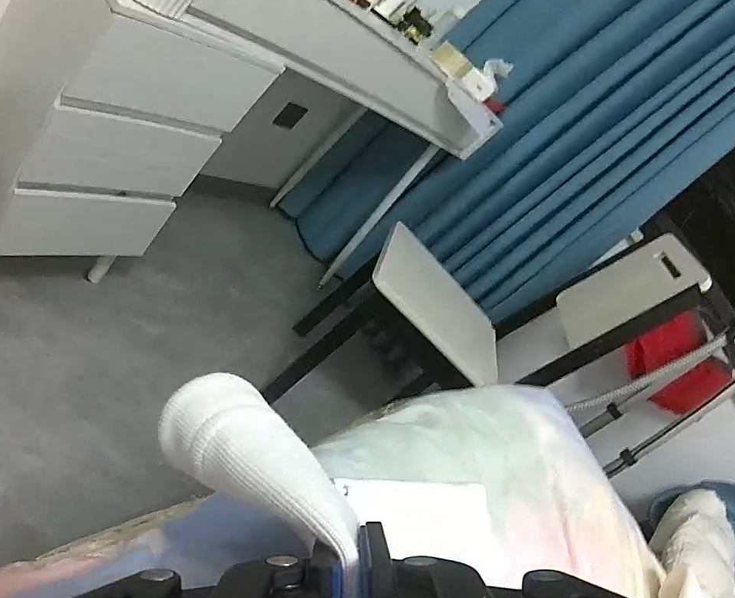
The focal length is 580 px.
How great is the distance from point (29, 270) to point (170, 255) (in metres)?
0.457

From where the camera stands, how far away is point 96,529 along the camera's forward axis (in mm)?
890

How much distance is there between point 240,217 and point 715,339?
1538mm

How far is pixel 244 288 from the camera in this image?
1.714 metres

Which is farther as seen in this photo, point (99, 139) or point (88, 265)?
point (88, 265)

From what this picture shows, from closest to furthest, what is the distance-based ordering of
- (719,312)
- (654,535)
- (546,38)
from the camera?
1. (654,535)
2. (719,312)
3. (546,38)

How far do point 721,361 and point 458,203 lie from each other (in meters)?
0.999

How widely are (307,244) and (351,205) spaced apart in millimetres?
230

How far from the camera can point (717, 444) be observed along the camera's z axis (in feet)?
4.789

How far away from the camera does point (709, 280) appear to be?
1.133 meters

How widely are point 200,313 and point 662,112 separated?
150.0 cm

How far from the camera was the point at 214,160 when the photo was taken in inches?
71.62

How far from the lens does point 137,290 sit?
138.1 centimetres

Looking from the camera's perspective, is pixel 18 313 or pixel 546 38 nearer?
pixel 18 313

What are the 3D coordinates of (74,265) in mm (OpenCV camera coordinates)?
(-709, -103, 1274)

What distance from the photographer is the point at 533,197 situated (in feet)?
5.899

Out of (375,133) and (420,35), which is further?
(375,133)

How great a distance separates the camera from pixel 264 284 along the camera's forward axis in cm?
180.3

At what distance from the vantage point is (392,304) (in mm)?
1286

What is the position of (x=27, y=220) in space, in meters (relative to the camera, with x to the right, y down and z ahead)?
(-0.641, -0.172, 0.955)

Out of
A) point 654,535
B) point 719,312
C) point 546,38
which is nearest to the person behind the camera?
point 654,535

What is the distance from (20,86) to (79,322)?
546 millimetres

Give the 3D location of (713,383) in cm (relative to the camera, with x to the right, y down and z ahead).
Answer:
(100.1, 20.6, 143.1)
